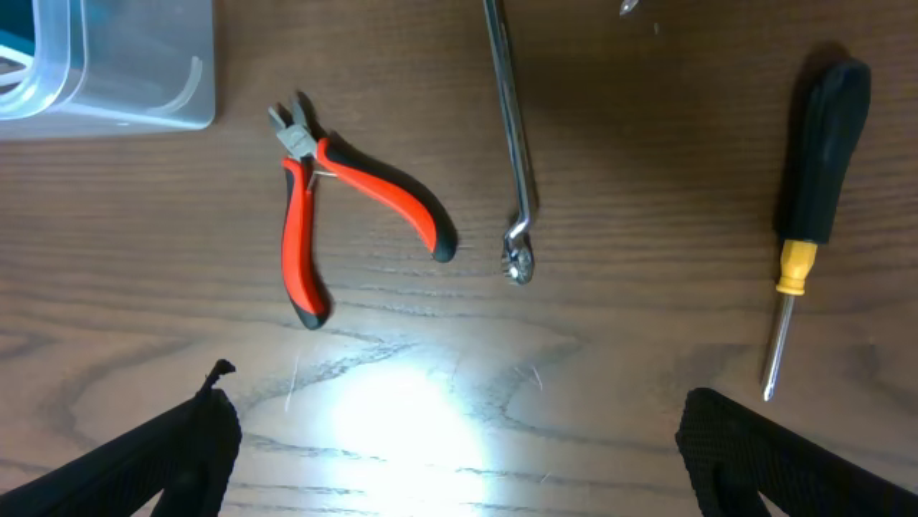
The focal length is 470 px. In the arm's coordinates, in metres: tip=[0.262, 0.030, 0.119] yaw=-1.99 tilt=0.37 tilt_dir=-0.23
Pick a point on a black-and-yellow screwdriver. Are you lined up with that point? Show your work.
Black-and-yellow screwdriver: at (839, 95)
Spot straight below the gripper: (475, 311)
Gap right in the image ≈ 0.148 m
Gap up in the image ≈ 0.097 m
Image right, in the arm's axes = (cos(yaw), sin(yaw)) = (cos(-1.99), sin(-1.99)) = (-0.407, -0.913)
Image up, in the arm's axes = (-sin(yaw), cos(yaw)) = (0.913, -0.407)
Move = gap right × image right + gap up × image up = 0.148 × (-0.407, -0.913) + 0.097 × (0.913, -0.407) = (0.028, -0.175) m
Target = tip + move = (0.262, 0.030) + (0.028, -0.175) = (0.290, -0.145) m
Length of the move = √(0.028² + (-0.175)²) = 0.177 m
Lined up (within 0.02 m)? 0.177 ≥ 0.02, so no
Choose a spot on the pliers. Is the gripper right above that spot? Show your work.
Pliers: at (367, 174)
Spot straight below the gripper: (475, 311)
Gap right in the image ≈ -0.050 m
Gap up in the image ≈ 0.065 m
Image right, in the arm's axes = (cos(yaw), sin(yaw)) = (cos(-1.99), sin(-1.99)) = (-0.407, -0.913)
Image up, in the arm's axes = (-sin(yaw), cos(yaw)) = (0.913, -0.407)
Move = gap right × image right + gap up × image up = -0.050 × (-0.407, -0.913) + 0.065 × (0.913, -0.407) = (0.080, 0.019) m
Target = tip + move = (0.262, 0.030) + (0.080, 0.019) = (0.342, 0.049) m
Length of the move = √(0.080² + 0.019²) = 0.082 m
Lined up (within 0.02 m)? 0.082 ≥ 0.02, so no
